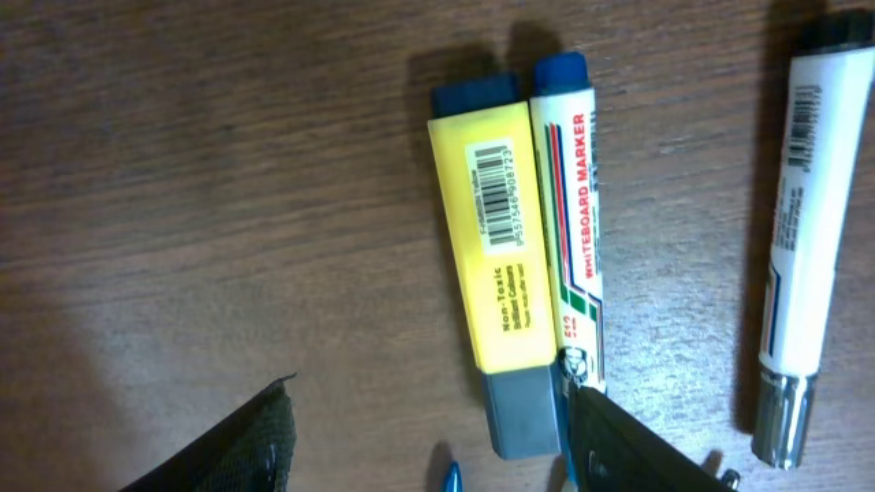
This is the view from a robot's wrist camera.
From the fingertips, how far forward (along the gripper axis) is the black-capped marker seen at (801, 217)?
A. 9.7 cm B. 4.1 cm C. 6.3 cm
B
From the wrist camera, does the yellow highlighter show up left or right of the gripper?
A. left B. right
B
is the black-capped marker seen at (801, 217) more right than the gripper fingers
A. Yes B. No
A
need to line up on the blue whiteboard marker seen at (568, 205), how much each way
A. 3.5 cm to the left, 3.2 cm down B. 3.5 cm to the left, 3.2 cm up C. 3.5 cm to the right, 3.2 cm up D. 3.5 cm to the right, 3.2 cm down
C
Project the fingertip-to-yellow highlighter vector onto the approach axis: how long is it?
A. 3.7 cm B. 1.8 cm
A
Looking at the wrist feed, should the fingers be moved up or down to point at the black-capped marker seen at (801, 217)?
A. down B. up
B
